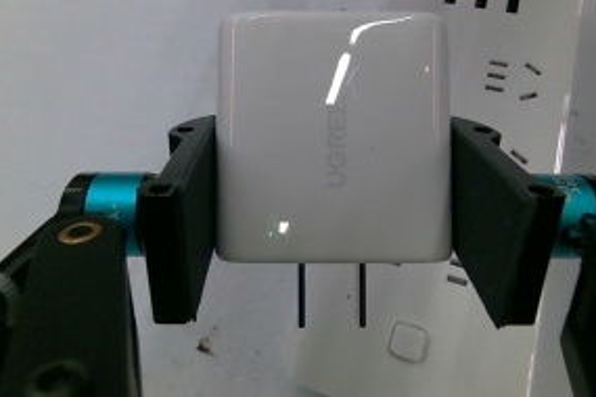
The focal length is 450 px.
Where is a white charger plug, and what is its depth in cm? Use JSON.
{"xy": [333, 103], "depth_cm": 8.2}
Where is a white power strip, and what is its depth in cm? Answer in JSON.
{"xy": [427, 349], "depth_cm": 16.2}
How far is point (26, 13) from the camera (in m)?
0.306
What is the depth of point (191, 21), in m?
0.280
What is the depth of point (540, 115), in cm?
18.9
